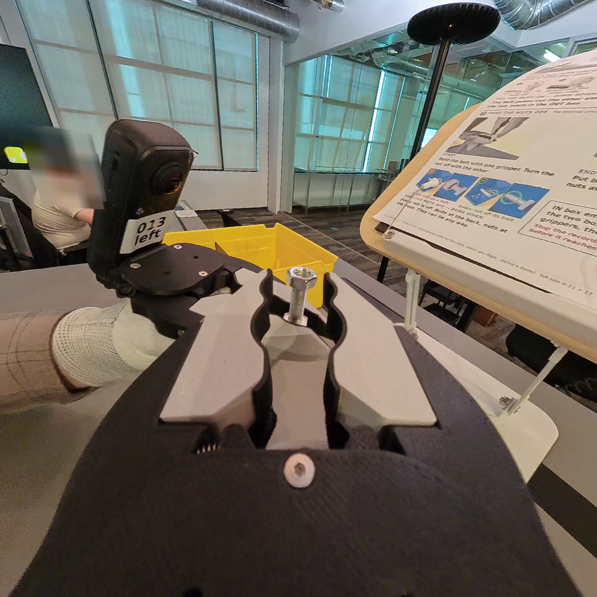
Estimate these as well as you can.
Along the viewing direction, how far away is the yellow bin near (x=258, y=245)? Roughly 22 inches
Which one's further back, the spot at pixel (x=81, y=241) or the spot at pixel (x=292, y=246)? The spot at pixel (x=81, y=241)
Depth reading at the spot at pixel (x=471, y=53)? Roughly 117 inches
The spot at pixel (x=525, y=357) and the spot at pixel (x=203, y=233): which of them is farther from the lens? The spot at pixel (x=525, y=357)
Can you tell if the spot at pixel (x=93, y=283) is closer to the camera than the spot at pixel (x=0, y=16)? Yes
